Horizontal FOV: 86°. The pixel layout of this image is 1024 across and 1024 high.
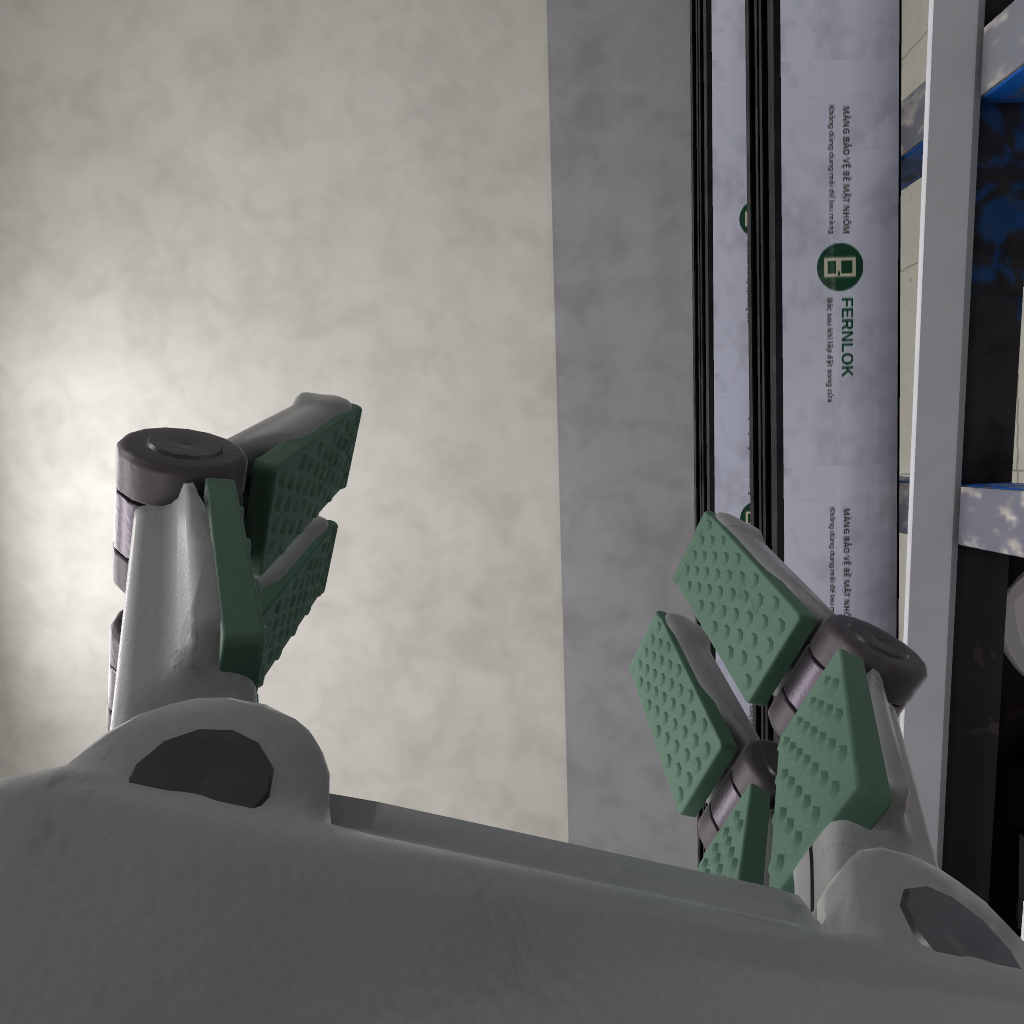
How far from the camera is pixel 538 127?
1.78 meters

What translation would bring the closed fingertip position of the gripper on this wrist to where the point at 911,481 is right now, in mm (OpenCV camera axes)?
(270, -34, 242)

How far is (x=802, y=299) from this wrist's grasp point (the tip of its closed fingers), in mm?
388

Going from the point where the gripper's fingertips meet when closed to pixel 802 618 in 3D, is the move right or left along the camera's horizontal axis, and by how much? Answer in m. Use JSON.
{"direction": "right", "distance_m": 0.050}

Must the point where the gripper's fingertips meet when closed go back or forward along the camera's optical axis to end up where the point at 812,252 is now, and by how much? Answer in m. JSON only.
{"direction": "forward", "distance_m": 0.273}

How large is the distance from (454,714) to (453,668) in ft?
0.56

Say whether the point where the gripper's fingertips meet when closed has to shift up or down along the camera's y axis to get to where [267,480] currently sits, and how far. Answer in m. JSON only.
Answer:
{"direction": "up", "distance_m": 0.019}

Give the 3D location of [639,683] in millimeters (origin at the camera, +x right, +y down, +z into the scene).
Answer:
(33, 44, 142)

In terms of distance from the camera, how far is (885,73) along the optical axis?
0.40 m

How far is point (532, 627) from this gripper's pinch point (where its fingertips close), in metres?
1.87

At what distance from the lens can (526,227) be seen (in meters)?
1.81

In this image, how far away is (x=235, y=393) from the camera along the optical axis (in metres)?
1.86

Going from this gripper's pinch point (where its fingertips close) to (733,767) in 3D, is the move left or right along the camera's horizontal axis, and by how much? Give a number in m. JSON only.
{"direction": "right", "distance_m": 0.043}

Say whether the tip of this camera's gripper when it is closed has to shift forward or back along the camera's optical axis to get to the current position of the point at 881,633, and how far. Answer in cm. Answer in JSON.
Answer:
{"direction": "back", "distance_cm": 3.7}

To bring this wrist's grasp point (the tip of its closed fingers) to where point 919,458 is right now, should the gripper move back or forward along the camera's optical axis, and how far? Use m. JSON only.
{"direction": "forward", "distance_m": 0.237}

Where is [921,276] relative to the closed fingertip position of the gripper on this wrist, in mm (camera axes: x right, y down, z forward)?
(266, -166, 227)

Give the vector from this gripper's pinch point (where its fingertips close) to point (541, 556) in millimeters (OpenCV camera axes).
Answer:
(104, 142, 1799)

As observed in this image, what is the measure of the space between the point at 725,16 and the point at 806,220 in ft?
0.91

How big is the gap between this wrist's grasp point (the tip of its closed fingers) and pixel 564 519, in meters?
1.79

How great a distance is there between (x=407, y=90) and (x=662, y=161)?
0.85 metres
